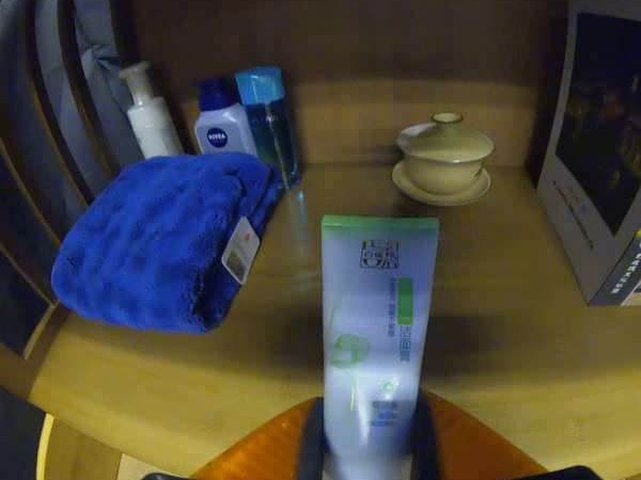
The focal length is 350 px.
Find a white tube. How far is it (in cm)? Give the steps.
Location: (375, 250)
Opposite edges: (325, 362), (420, 362)
Size in pixels = 420 - 325 = 95 px
Physical size ≈ 3.2 cm
Depth = focal length * physical size / size in pixels = 350 * 3.2 / 95 = 11.8 cm
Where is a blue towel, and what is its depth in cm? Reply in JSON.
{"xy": [138, 276], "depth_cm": 20.6}
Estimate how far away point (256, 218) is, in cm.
29.2
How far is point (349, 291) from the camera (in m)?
0.11
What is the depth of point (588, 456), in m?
0.15
